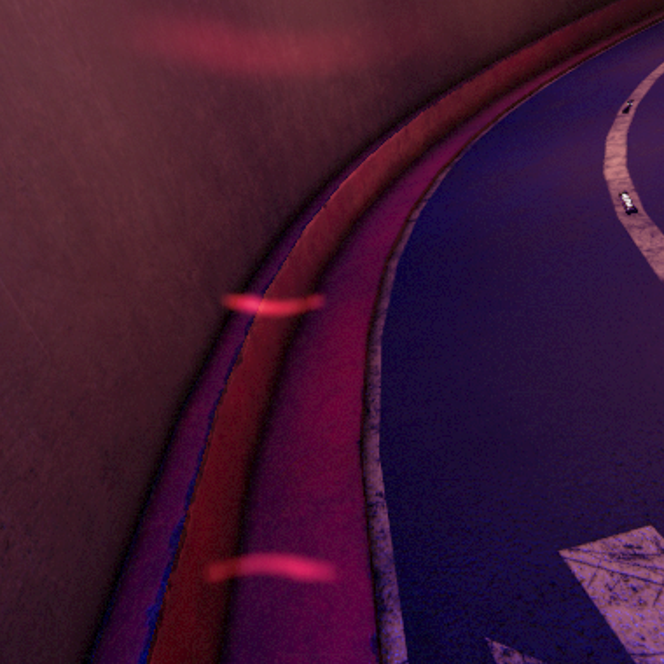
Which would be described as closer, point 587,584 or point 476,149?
point 587,584

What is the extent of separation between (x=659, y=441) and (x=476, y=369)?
112 inches

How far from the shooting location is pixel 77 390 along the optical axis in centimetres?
523

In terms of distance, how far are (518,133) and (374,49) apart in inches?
225

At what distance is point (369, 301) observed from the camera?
12.2m

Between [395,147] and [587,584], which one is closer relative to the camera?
[587,584]

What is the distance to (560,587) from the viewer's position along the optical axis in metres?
5.28

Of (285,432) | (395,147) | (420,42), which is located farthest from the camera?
(420,42)

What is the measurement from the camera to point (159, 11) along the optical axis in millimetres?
10094

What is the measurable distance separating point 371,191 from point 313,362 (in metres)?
9.95

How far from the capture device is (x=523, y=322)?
9934mm

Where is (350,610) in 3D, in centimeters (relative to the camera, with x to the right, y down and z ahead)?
(19, 288, 543)

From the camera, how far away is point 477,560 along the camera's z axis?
5792 millimetres

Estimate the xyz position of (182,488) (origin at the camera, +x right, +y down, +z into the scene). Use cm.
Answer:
(-168, 176, 592)

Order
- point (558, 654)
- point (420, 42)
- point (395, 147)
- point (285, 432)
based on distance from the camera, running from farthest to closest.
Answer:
point (420, 42)
point (395, 147)
point (285, 432)
point (558, 654)

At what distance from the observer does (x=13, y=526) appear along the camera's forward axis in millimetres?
3816

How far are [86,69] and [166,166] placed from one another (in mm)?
1932

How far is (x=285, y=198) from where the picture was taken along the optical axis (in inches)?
573

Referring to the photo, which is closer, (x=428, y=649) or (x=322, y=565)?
(x=428, y=649)

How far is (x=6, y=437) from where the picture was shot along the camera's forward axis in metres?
4.06

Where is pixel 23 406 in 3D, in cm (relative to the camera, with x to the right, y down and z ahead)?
(-258, 62, 438)

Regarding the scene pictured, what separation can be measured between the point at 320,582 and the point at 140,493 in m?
2.22

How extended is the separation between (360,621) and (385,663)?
0.46m
